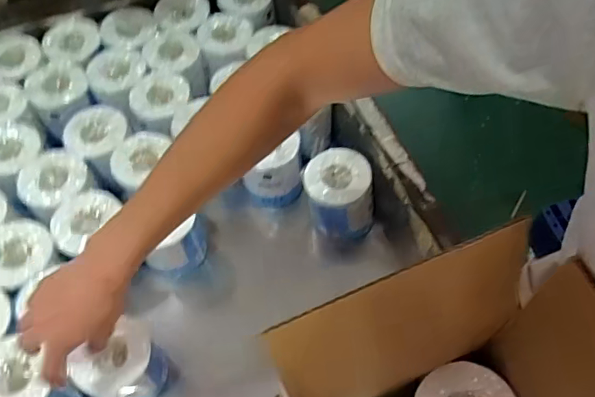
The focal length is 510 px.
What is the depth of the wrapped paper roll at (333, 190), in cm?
77.1
